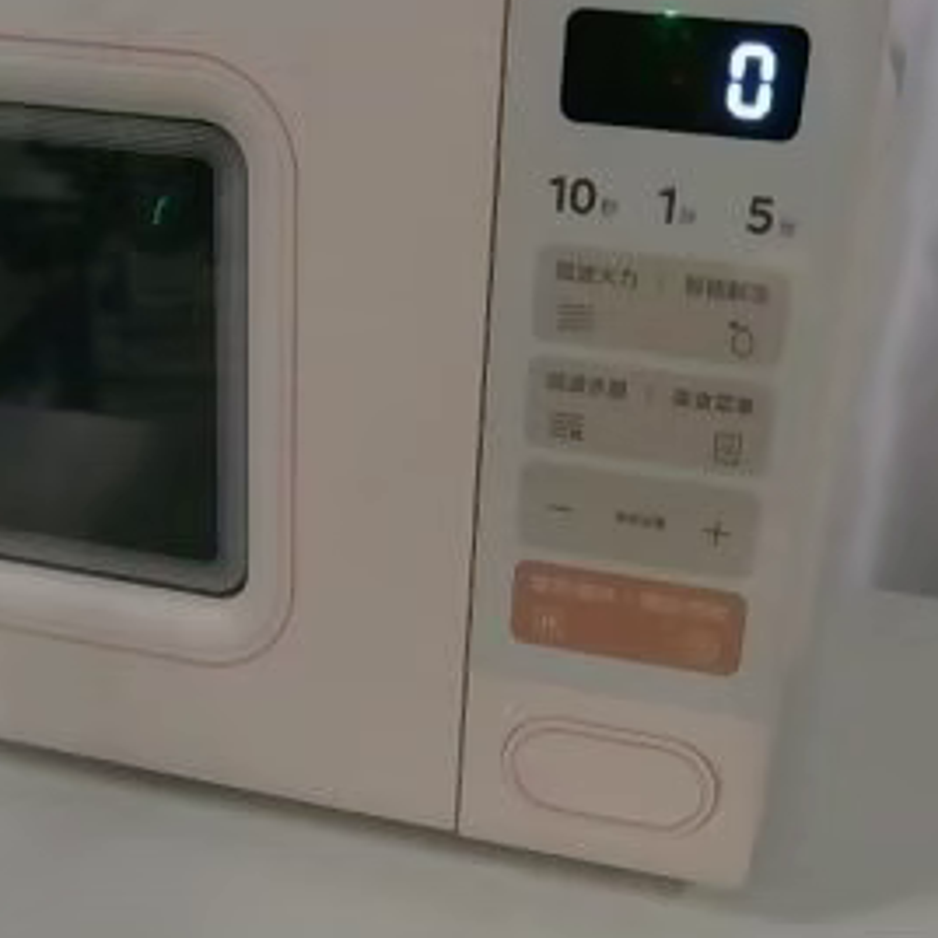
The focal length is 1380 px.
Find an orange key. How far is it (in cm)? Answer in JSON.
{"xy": [635, 628], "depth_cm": 34.5}
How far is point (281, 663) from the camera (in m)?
0.38
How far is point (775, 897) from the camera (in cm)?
39.0
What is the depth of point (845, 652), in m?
0.53
